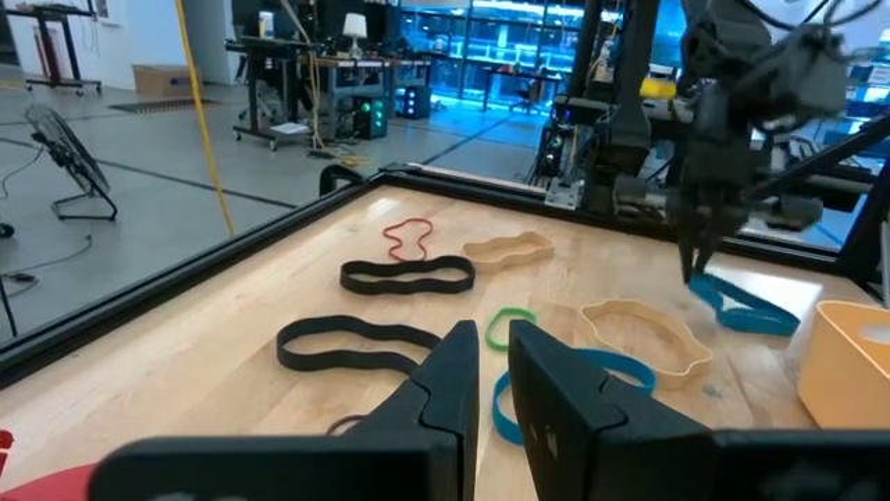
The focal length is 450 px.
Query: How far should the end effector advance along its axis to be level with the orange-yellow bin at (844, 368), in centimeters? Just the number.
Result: 17.5
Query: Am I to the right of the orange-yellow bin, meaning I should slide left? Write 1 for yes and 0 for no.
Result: 0
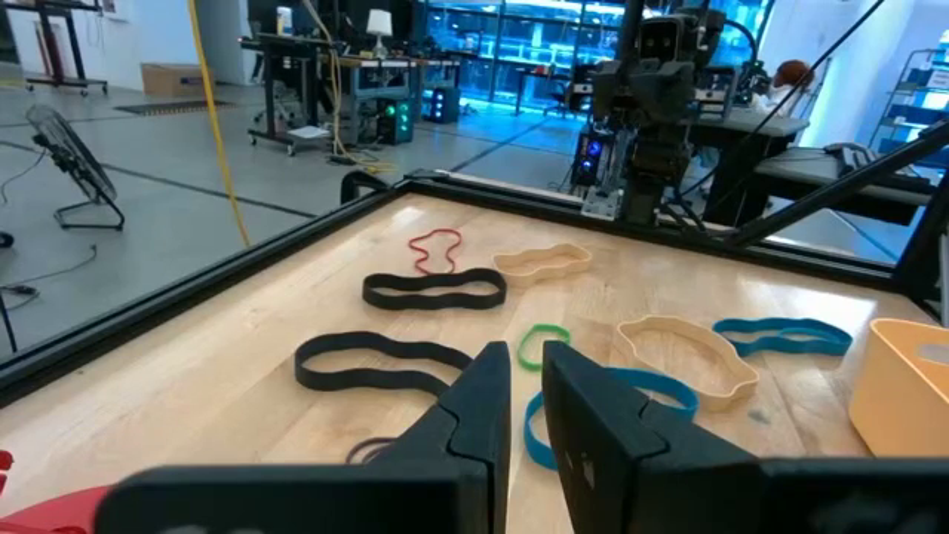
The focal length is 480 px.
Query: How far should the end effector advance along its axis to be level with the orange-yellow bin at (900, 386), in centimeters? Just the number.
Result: 17.6
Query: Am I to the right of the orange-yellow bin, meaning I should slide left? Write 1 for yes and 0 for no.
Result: 0
